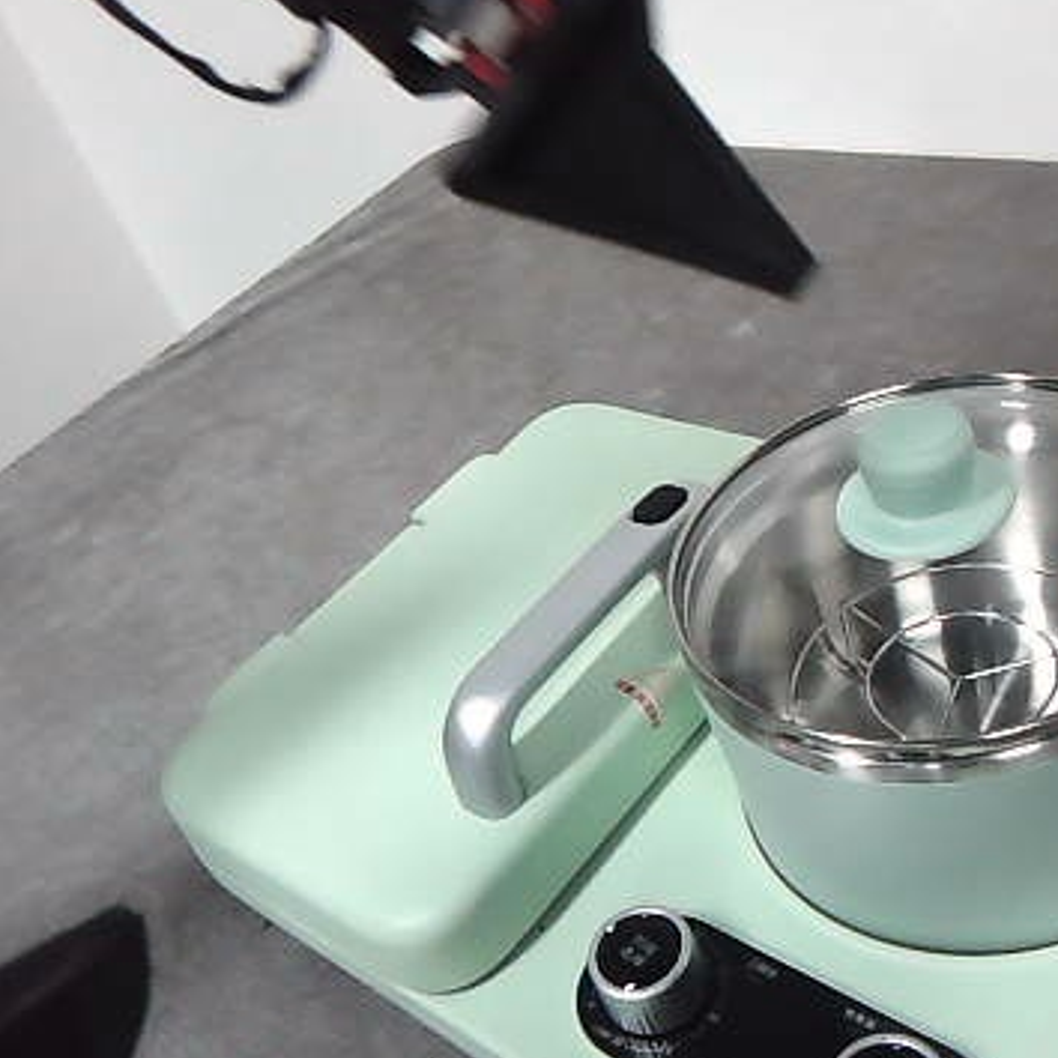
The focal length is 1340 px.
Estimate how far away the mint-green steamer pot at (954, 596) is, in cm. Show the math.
Actual size ≈ 17.4 cm
Opposite edges: (969, 953), (1016, 375)
Size in the image = √((1016 - 969)² + (953 - 375)²) = 580 px
Depth = focal length · actual size / size in the image = 1340 · 17.4 / 580 = 40.2 cm
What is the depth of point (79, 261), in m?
1.53
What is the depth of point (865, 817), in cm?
35.9
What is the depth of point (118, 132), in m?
1.42
